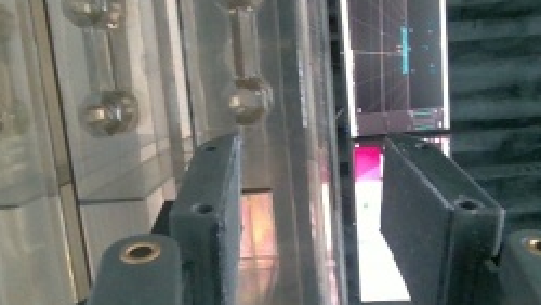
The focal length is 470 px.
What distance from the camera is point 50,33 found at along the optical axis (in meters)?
0.114

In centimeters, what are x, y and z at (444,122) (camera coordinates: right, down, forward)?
(56.6, -9.9, 152.3)

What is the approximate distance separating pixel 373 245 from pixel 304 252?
5.444 ft

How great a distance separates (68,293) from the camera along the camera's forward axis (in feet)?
0.405

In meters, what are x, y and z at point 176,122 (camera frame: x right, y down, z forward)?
(-0.019, -0.006, 0.098)

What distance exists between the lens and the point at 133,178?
4.11 inches

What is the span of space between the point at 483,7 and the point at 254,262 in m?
1.898

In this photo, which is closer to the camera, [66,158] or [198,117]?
[198,117]

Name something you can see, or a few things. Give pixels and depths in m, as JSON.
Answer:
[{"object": "handle", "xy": [236, 42], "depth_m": 0.093}]

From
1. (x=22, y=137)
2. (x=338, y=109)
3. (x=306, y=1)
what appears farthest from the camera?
(x=338, y=109)

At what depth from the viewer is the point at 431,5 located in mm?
1451

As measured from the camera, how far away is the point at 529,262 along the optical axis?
0.063 metres

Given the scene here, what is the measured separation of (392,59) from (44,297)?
1.480m

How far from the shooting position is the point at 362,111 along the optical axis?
153.7 cm

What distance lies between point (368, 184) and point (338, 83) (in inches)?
14.54

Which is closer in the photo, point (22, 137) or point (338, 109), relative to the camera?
point (22, 137)

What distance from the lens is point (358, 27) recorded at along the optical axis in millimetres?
1482

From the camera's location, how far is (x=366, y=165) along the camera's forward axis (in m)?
1.603
